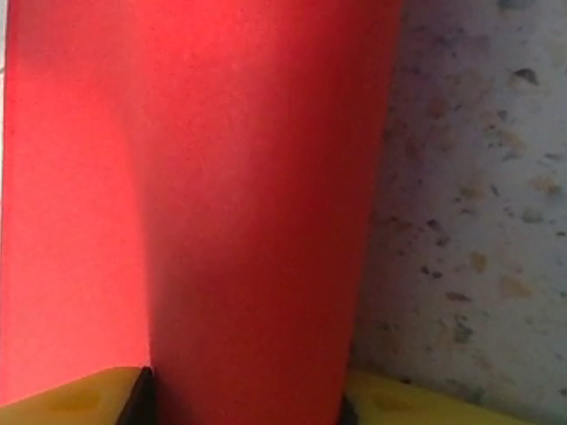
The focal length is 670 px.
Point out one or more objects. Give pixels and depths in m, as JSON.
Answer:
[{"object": "paper", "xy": [223, 74], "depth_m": 0.069}]

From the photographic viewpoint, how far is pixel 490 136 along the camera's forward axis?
0.076 meters

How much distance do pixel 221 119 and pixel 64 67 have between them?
0.054m

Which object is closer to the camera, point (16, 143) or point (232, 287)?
point (232, 287)

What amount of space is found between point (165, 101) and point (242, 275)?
22 mm

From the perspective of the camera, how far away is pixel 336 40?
6.5 cm

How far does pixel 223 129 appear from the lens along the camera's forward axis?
0.070m

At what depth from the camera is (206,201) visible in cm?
7.4

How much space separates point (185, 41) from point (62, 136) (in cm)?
5.3

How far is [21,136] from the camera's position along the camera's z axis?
12.4 cm

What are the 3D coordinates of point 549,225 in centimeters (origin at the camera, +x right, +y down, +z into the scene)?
(2.8, 0.1, 7.5)

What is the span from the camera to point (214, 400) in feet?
0.268

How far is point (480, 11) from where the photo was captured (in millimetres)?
73

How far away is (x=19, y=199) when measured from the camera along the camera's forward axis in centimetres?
12.9

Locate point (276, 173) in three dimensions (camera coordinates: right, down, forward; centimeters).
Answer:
(-0.1, -0.4, 7.0)

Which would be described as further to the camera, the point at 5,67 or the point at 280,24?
the point at 5,67

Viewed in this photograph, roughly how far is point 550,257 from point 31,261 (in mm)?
96

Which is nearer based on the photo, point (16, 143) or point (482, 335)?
point (482, 335)
